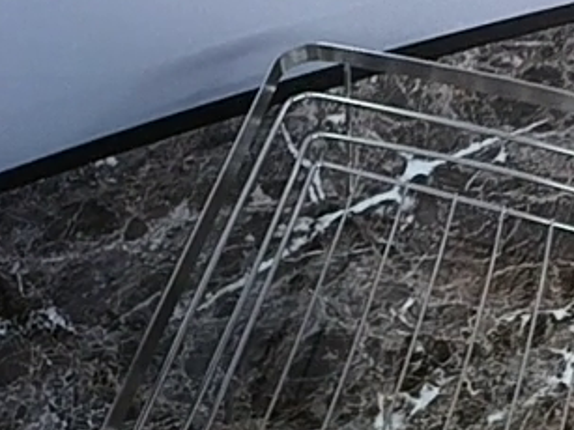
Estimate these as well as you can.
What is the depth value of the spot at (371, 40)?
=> I'd estimate 47.3 cm.
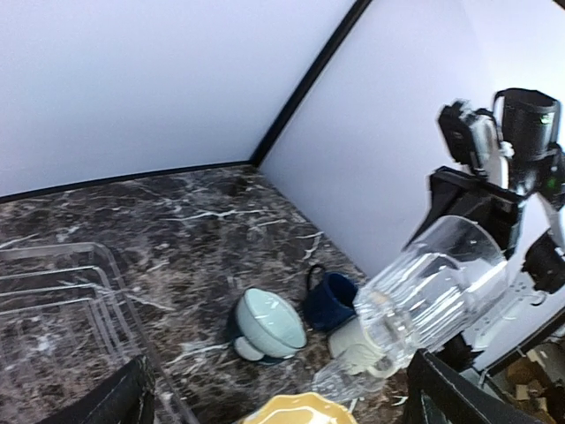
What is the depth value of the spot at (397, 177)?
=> I'd estimate 76.7 cm.
